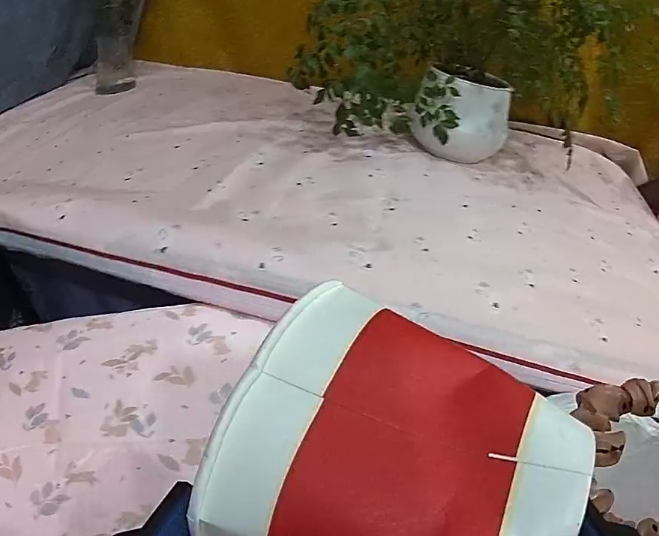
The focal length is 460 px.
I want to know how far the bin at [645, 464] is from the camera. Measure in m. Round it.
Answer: 0.33
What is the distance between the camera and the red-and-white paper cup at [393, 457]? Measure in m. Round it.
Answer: 0.09
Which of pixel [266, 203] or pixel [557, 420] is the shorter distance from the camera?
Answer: pixel [557, 420]
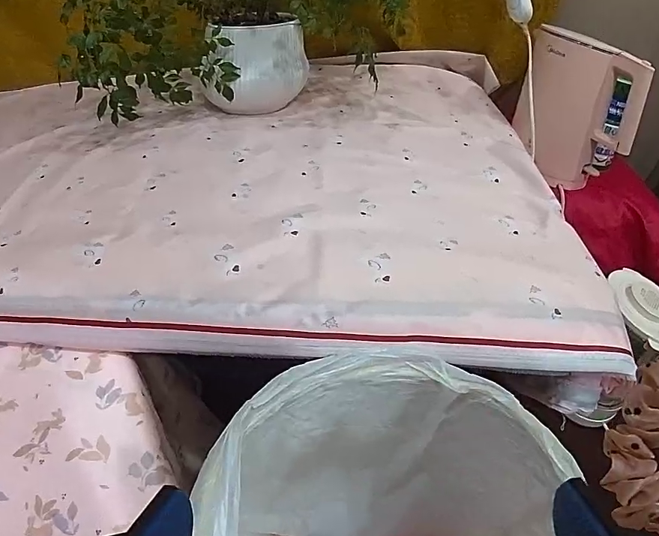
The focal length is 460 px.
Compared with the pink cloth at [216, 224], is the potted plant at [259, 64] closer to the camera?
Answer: no
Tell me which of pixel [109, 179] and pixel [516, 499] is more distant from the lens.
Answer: pixel [109, 179]
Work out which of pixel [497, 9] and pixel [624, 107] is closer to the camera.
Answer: pixel [624, 107]
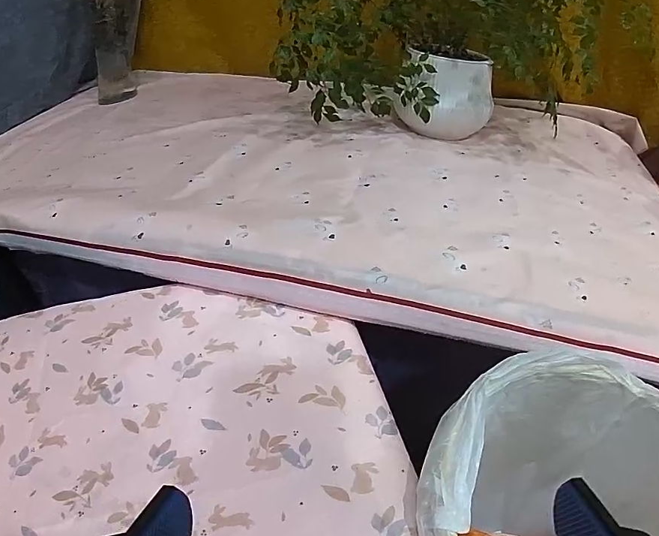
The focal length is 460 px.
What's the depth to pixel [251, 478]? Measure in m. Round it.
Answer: 0.28
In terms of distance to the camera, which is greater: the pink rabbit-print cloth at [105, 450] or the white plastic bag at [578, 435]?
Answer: white plastic bag
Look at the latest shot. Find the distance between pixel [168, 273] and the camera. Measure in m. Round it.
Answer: 0.44
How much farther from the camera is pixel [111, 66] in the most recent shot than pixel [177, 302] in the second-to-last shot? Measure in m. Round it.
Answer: 0.60
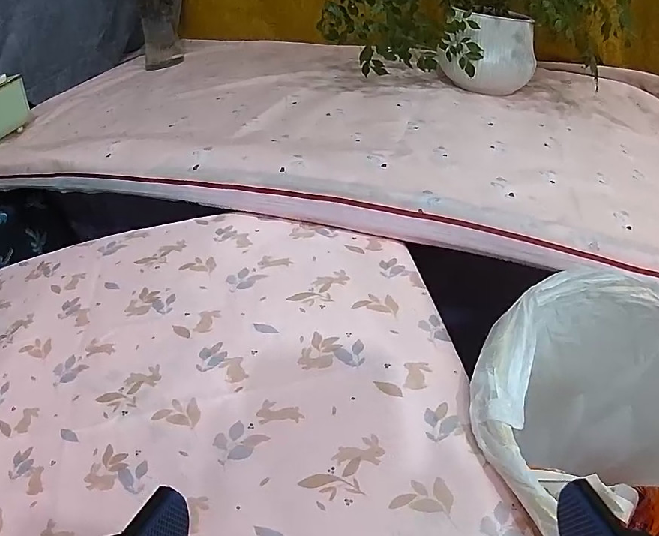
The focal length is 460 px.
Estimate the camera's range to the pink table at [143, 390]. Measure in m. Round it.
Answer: 0.29
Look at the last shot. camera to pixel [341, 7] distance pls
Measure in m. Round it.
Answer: 0.66
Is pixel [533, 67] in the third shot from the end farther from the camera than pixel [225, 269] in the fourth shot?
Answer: yes
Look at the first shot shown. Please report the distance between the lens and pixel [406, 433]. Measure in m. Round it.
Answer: 0.10
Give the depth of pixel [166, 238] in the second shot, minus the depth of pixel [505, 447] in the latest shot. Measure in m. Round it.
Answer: 0.17
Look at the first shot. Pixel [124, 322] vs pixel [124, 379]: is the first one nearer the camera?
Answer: no
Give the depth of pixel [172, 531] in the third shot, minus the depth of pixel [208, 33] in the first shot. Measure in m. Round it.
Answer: -0.89
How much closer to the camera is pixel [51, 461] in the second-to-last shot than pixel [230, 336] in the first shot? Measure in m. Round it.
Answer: 0.12
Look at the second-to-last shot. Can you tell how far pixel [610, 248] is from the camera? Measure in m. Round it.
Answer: 0.47
